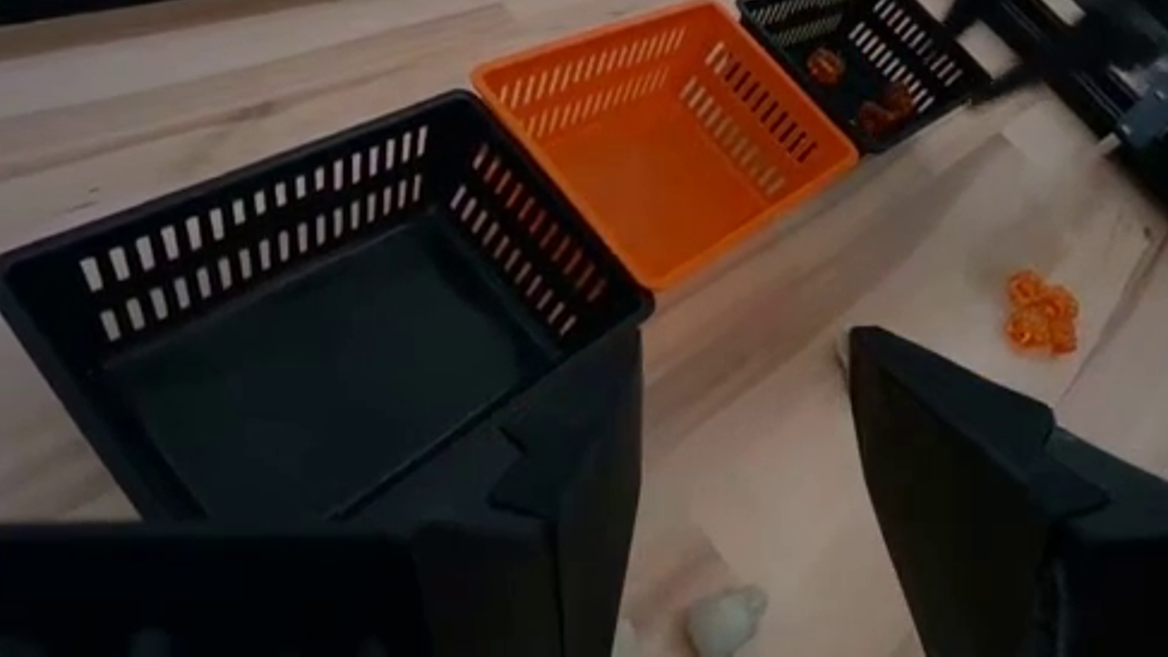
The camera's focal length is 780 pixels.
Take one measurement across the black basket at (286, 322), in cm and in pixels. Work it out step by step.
Physical size ≈ 15.6 cm
Edge pixels: (77, 420), (594, 233)
Size in the image = √((594 - 77)² + (420 - 233)²) = 550 px
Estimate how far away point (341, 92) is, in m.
0.337
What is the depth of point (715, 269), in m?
0.375
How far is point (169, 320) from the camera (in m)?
0.250
